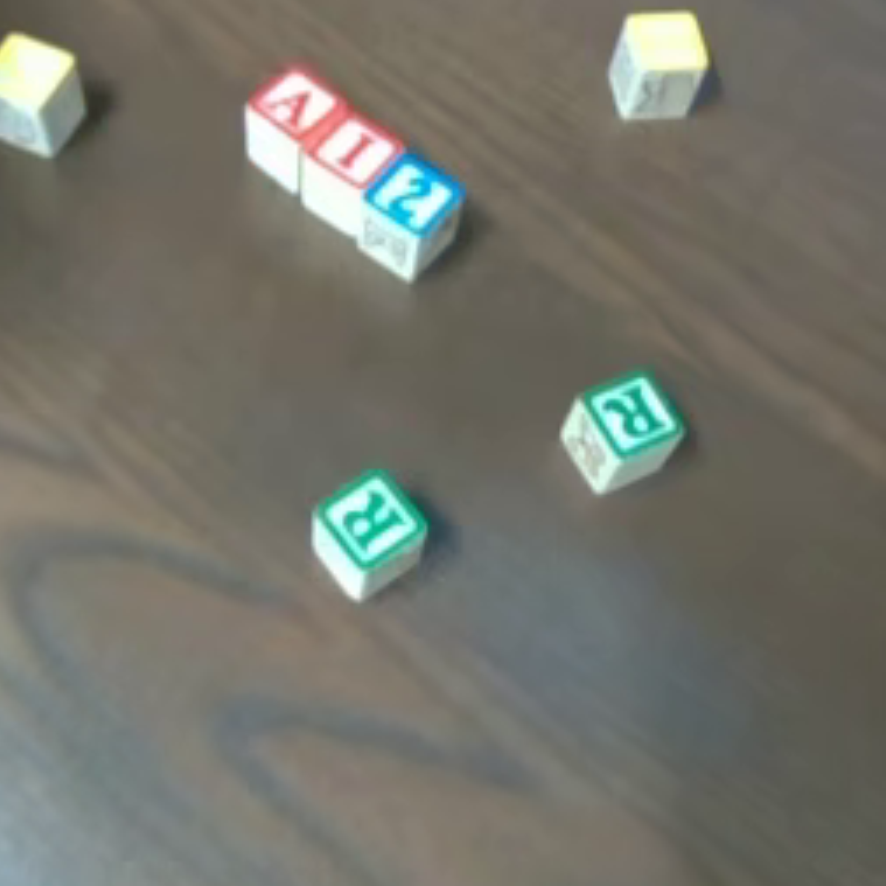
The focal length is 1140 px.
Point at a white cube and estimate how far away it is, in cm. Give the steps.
Location: (295, 106)
Endpoints: (261, 166), (315, 76)
Span in pixels = √((315 - 261)² + (166 - 76)²) = 105 px
Physical span ≈ 4.1 cm
Depth = focal length × physical span / span in pixels = 1140 × 4.1 / 105 = 44.5 cm
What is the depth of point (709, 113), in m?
0.496
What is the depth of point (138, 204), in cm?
46.5
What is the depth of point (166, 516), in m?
0.419
